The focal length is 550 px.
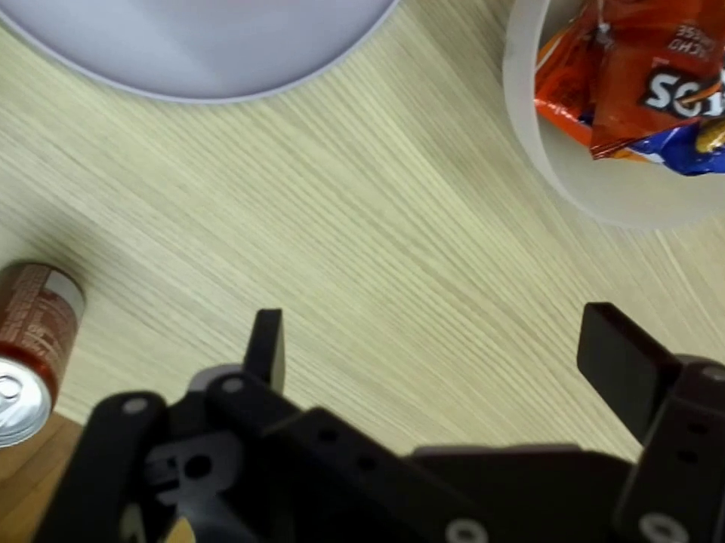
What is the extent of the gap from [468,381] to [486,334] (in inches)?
1.88

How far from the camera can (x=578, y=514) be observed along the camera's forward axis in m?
0.08

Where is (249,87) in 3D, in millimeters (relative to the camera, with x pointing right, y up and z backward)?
(-65, 105, -311)

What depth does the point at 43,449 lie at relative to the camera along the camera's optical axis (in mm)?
1227

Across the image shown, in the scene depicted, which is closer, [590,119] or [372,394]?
[590,119]

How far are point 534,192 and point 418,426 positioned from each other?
8.61 inches

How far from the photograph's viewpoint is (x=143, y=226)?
340 mm

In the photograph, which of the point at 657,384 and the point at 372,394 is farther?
the point at 372,394

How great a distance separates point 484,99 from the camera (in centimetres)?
36.8

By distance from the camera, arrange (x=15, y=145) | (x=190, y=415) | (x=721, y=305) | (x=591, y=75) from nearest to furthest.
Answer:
(x=190, y=415) < (x=15, y=145) < (x=591, y=75) < (x=721, y=305)

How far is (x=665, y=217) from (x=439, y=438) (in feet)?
0.86

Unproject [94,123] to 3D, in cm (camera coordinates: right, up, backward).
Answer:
(-15.4, 8.5, -30.6)

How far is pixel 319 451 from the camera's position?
0.09 metres

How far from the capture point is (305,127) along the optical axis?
0.34 meters

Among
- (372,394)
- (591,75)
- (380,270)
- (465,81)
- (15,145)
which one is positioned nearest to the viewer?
(15,145)

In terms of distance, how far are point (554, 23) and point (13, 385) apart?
36.9cm

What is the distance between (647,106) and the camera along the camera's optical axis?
28.0 cm

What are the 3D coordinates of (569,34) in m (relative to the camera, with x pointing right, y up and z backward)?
(0.120, 0.139, -0.329)

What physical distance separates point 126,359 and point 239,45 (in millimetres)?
224

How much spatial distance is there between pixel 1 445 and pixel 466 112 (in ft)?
1.08

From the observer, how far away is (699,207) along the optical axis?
355 millimetres

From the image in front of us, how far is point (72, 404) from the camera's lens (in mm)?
381
